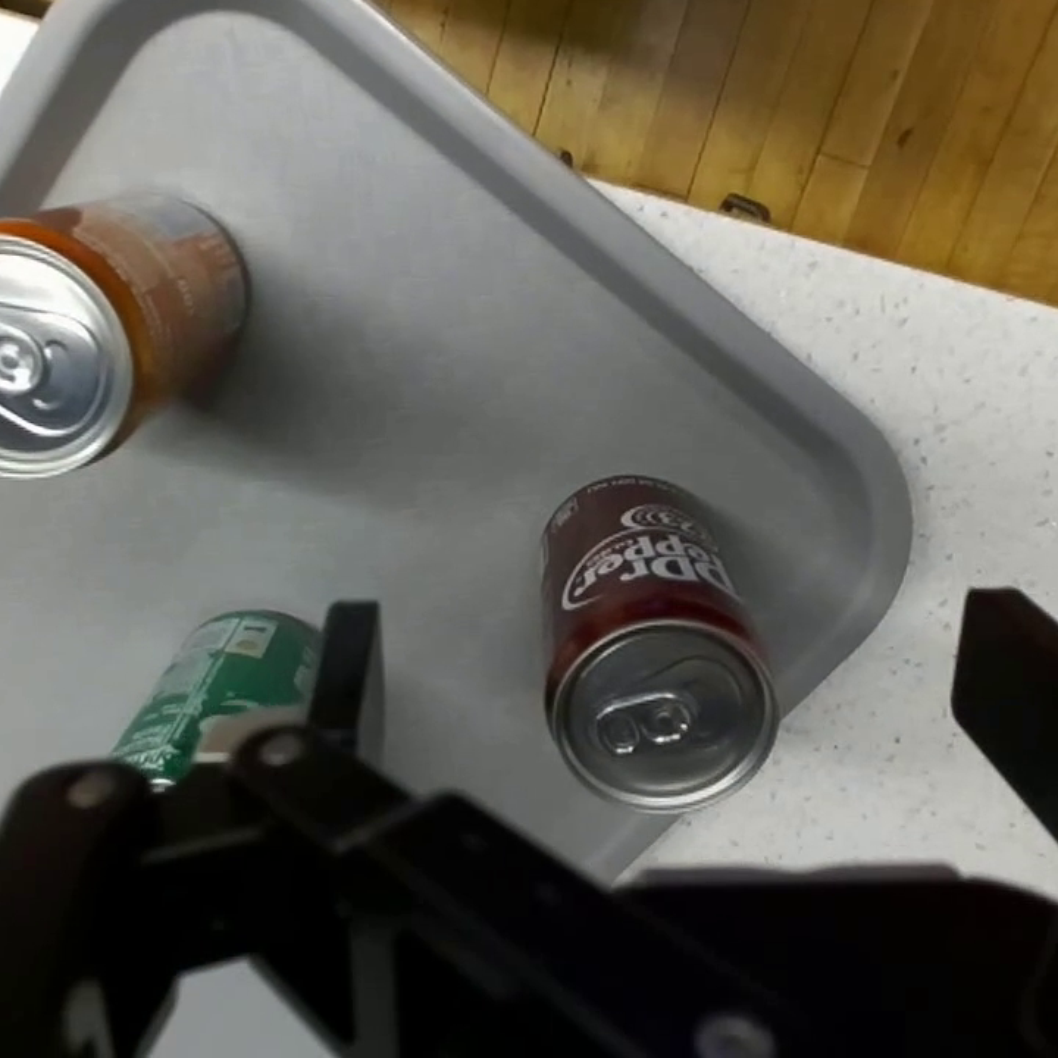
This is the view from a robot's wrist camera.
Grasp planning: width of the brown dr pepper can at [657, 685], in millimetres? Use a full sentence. The real width of the brown dr pepper can at [657, 685] is roughly 50 mm.
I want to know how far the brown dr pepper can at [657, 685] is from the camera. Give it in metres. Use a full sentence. In camera coordinates, the brown dr pepper can at [657, 685] has a depth of 0.255 m.
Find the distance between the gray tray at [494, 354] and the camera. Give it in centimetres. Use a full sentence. From the lens, the gray tray at [494, 354] is about 33.5 cm away.
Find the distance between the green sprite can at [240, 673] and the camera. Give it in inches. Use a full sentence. The depth of the green sprite can at [240, 673] is 12.6 in.
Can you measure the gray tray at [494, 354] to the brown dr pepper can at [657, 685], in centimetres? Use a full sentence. As the crow flies, the gray tray at [494, 354] to the brown dr pepper can at [657, 685] is 12.7 cm.
